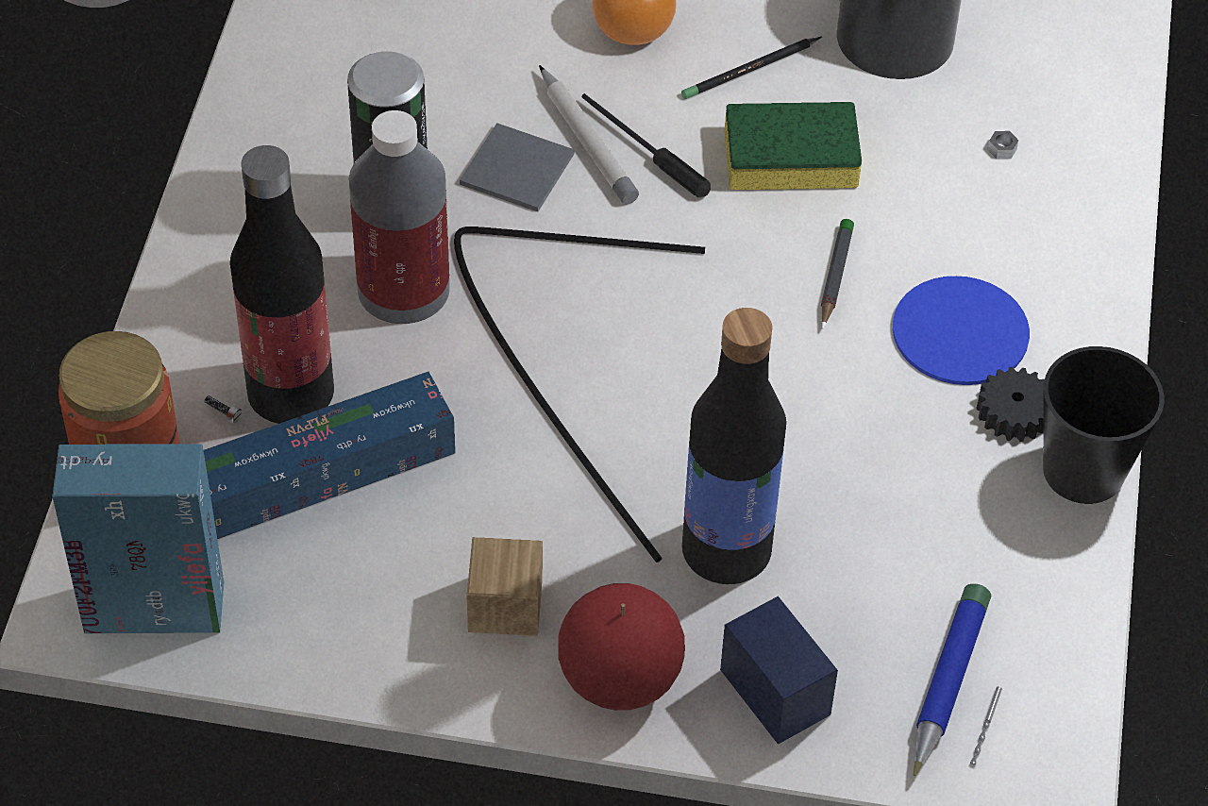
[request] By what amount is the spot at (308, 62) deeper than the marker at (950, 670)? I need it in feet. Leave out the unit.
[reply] 1.1
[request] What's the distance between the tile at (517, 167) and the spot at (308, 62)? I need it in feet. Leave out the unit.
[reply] 0.6
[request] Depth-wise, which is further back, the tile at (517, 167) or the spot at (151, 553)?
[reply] tile at (517, 167)
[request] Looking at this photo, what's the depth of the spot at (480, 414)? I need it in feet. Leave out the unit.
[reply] 6.3
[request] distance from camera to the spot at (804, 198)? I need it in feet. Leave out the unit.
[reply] 6.7
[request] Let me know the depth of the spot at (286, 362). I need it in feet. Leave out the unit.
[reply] 6.1
